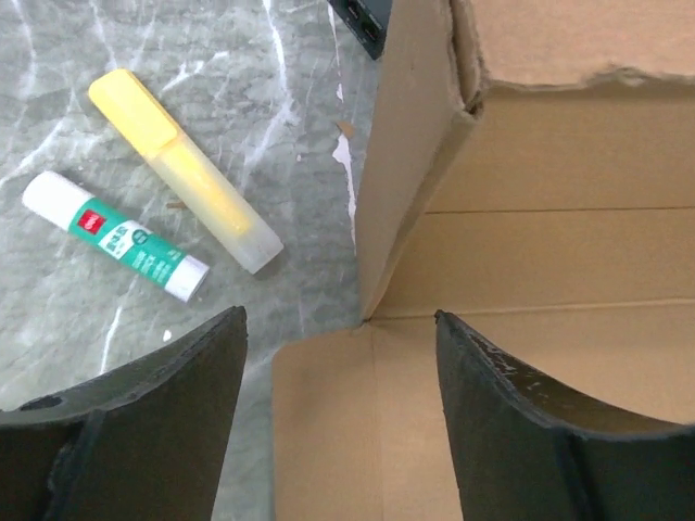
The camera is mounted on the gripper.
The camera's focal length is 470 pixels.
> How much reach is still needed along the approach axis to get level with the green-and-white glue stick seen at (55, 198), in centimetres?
6.5 centimetres
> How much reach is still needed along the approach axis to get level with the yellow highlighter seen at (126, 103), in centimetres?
11.4 centimetres
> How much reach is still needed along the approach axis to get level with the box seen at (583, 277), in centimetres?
8.1 centimetres
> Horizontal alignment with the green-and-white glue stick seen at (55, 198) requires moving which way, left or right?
left
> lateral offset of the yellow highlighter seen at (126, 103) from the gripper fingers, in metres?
left: 0.105 metres
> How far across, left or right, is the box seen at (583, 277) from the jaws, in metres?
right: 0.131 metres
